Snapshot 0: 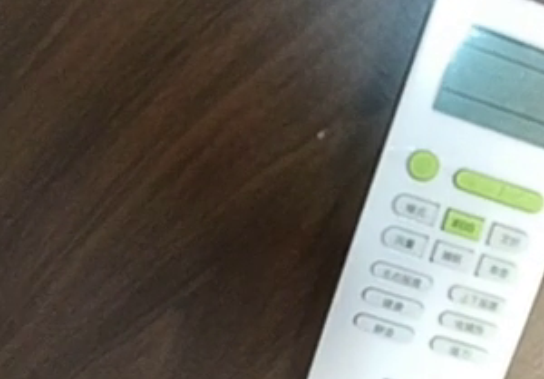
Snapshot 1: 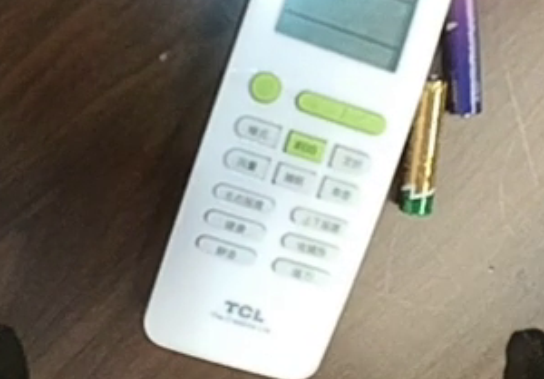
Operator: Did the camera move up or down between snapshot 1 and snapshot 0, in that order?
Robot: Up.
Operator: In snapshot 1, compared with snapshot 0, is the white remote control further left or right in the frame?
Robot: Left.
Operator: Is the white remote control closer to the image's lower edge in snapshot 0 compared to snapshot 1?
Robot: Yes.
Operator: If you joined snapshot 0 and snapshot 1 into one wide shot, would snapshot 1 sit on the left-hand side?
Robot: No.
